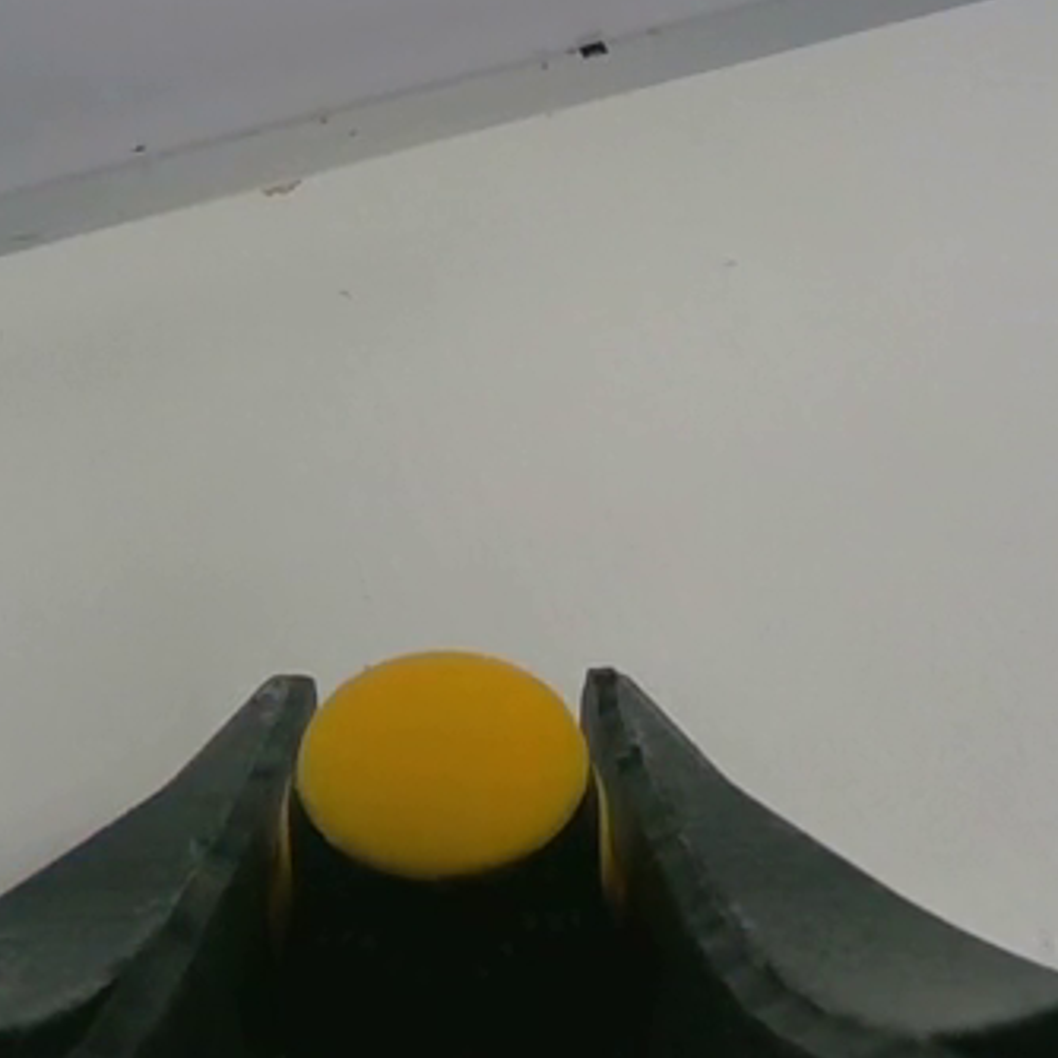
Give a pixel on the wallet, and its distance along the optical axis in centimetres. I can't spot any wallet.
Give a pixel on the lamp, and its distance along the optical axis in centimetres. There isn't a lamp in this view.
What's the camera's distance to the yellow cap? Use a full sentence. The camera sees the yellow cap at a depth of 10.5 cm.
